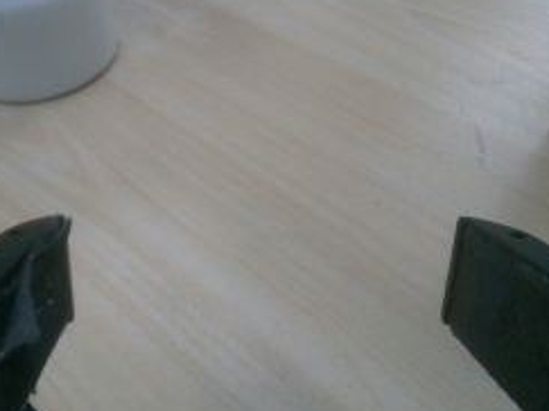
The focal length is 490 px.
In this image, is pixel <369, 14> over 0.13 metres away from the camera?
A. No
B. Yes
B.
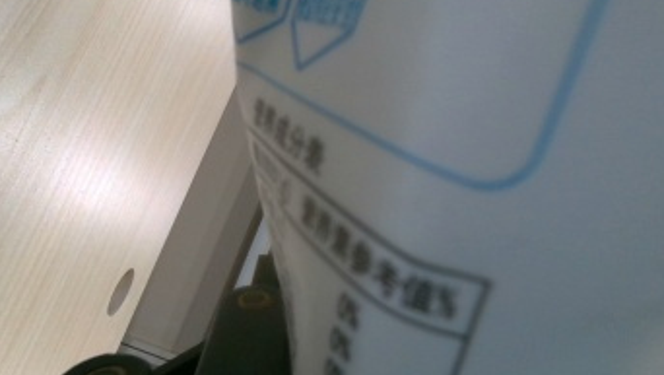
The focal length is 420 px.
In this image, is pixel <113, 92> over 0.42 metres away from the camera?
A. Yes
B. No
B.
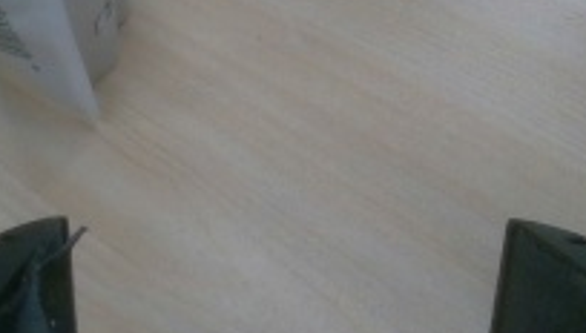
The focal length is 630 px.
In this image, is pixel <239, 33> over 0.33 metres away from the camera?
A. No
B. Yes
A.
